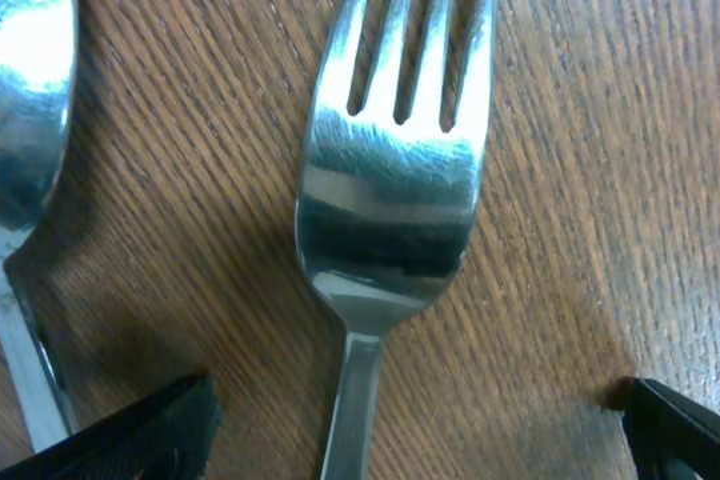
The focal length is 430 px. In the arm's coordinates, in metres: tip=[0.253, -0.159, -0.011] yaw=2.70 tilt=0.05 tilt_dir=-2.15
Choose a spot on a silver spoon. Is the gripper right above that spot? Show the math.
Silver spoon: at (35, 22)
Going straight down, the gripper lands at: (416, 392)
Gap right in the picture ≈ -0.056 m
Gap up in the picture ≈ 0.073 m
Picture right, in the arm's axes = (cos(yaw), sin(yaw)) = (cos(2.70), sin(2.70)) = (-0.904, 0.427)
Picture up, in the arm's axes = (-sin(yaw), cos(yaw)) = (-0.427, -0.904)
Move = gap right × picture right + gap up × picture up = -0.056 × (-0.904, 0.427) + 0.073 × (-0.427, -0.904) = (0.019, -0.090) m
New position = tip + move = (0.253, -0.159) + (0.019, -0.090) = (0.272, -0.249) m
Distance to move = √(0.019² + (-0.090)²) = 0.092 m
Lined up (within 0.02 m)? 0.092 ≥ 0.02, so no
